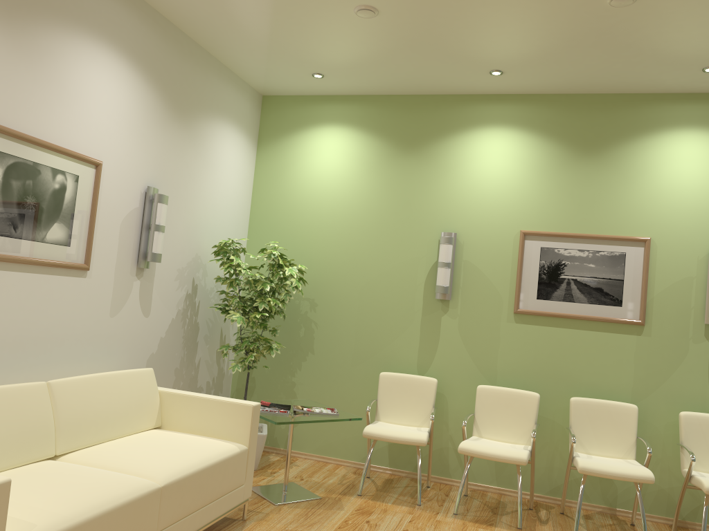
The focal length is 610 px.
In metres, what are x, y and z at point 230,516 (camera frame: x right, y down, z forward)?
(-0.80, 1.61, 3.95)

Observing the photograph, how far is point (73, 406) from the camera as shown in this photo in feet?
10.8

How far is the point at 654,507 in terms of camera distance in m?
4.69

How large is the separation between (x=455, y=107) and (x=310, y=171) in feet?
4.71

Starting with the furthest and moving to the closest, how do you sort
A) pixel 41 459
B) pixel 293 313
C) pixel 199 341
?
pixel 293 313, pixel 199 341, pixel 41 459

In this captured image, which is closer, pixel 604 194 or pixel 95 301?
pixel 95 301

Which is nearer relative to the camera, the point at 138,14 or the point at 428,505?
the point at 138,14

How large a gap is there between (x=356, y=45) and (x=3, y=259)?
281 cm

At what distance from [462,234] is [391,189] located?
760 mm

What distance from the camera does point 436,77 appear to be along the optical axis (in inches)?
199

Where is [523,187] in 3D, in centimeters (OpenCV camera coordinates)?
(142, -66, 517)

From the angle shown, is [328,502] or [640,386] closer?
[328,502]

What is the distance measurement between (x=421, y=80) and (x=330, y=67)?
0.77m

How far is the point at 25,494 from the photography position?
2549 millimetres

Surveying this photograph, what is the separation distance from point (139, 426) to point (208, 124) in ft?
8.23

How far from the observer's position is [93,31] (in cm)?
374

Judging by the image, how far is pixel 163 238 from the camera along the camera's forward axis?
4595mm

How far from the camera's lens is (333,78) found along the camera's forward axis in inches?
209

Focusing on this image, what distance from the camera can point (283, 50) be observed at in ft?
15.8

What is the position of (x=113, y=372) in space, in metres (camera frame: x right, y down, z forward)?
(-1.45, 0.64, 3.70)

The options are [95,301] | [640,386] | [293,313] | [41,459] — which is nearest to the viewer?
[41,459]

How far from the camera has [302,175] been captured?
5762 millimetres

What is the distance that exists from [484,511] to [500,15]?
137 inches
